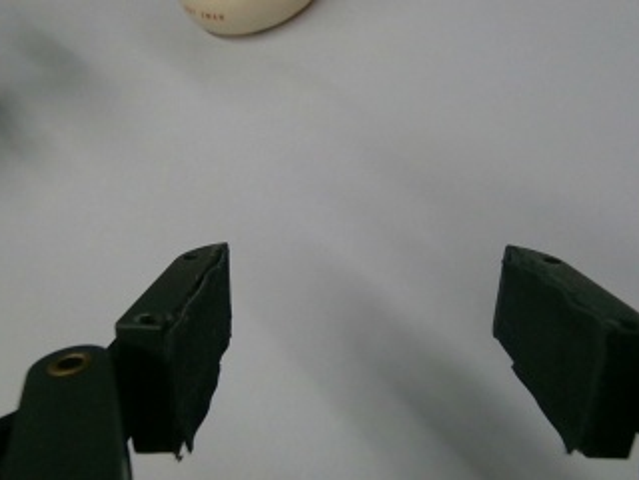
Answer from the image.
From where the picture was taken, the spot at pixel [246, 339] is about eighteen centimetres away.
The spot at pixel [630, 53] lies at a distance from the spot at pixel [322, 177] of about fifteen centimetres.
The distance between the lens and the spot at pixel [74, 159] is twenty-seven centimetres.
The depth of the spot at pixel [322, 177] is twenty-one centimetres.
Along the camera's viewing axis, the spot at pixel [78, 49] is thirty-four centimetres out.
